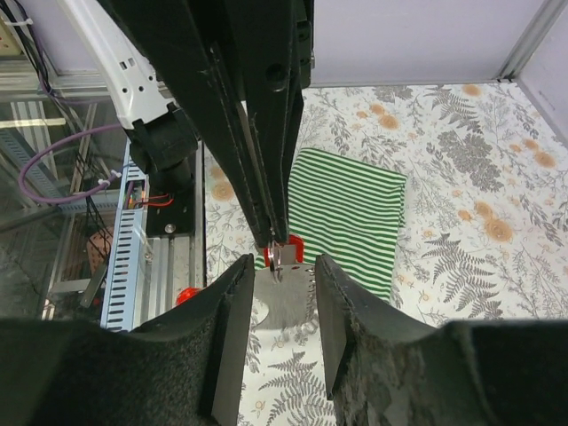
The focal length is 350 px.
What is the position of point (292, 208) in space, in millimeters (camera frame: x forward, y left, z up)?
(545, -8, 14)

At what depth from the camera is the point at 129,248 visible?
499 mm

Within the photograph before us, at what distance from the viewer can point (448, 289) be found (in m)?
0.498

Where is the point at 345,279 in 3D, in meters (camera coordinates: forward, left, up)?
(0.111, -0.019, -0.020)

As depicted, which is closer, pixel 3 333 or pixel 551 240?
pixel 3 333

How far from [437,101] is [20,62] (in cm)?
86.5

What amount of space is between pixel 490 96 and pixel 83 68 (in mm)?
856

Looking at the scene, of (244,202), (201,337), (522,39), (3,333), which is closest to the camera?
(3,333)

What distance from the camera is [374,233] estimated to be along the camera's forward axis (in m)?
0.526

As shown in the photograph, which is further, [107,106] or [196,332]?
[107,106]

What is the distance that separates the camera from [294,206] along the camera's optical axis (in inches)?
21.57

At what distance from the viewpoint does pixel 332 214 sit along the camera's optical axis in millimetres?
544

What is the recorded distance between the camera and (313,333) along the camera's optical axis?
1.477ft

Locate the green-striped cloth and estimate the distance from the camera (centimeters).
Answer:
(349, 213), 54.5 centimeters

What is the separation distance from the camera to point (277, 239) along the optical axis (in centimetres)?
16.2

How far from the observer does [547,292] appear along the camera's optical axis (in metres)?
0.506

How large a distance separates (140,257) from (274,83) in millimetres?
436

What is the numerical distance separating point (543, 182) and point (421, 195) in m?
0.243
